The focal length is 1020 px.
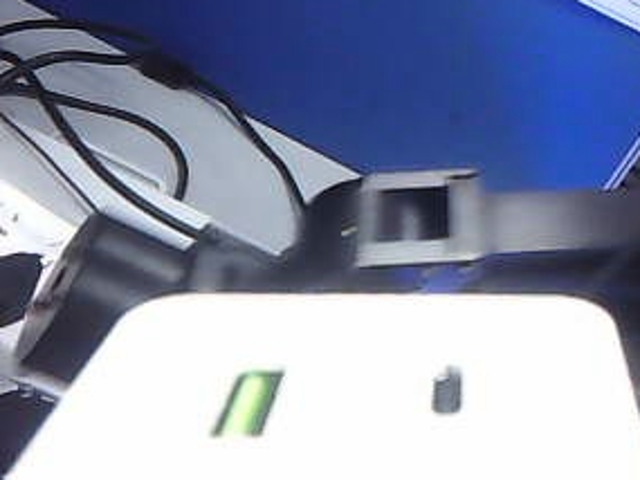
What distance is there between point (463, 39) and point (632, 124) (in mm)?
147

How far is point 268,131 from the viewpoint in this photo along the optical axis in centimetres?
87.6

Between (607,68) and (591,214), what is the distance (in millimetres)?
434

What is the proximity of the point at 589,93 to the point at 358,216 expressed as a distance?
1.518 ft

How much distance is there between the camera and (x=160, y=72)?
0.87m

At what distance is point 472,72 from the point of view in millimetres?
784

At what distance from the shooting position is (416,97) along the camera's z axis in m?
0.82

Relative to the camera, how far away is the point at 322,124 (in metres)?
0.86

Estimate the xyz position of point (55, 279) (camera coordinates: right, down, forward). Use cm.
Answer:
(-8.9, 1.3, 36.9)

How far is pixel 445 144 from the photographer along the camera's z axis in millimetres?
835

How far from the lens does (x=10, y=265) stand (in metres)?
0.57

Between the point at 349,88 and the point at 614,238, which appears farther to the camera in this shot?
the point at 349,88

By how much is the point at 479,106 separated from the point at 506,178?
0.235 ft

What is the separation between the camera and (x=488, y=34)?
761mm

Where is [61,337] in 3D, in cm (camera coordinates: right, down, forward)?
(-8.4, 3.1, 35.6)

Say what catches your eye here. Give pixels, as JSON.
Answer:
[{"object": "green port", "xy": [250, 400]}]
